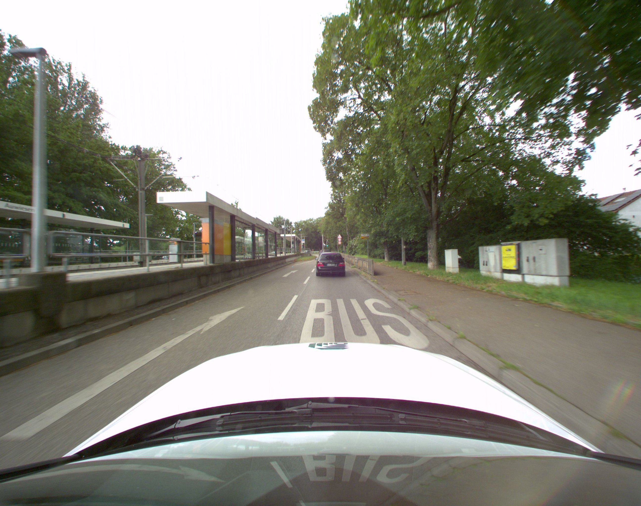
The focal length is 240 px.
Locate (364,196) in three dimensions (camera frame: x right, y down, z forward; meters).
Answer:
(2.28, -3.09, 13.70)

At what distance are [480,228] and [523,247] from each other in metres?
10.6

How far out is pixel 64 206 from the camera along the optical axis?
21561 mm

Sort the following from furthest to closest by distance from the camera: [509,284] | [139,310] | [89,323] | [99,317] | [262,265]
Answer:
[262,265]
[509,284]
[139,310]
[99,317]
[89,323]

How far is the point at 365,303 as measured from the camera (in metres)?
6.95

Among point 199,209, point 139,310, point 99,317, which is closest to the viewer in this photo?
point 99,317

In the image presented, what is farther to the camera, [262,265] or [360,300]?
[262,265]

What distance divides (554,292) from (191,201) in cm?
1147

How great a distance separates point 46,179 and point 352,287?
8895 millimetres

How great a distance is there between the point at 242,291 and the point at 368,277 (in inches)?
247

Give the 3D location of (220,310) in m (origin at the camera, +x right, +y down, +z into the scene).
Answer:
(-2.75, 1.53, 6.34)

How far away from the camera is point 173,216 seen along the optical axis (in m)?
37.7

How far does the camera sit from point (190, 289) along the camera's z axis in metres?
8.13

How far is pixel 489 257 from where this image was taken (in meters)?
9.67

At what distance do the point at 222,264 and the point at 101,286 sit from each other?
5.72m

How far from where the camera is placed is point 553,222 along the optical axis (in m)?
12.1

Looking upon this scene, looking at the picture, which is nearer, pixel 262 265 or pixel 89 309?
pixel 89 309

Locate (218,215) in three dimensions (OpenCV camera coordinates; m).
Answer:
(-5.40, -1.82, 12.18)

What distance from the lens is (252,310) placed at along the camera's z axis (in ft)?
20.8

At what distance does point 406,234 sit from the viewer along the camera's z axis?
1367cm

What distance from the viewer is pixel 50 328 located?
4.03 m

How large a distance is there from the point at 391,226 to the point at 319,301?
8.79 m
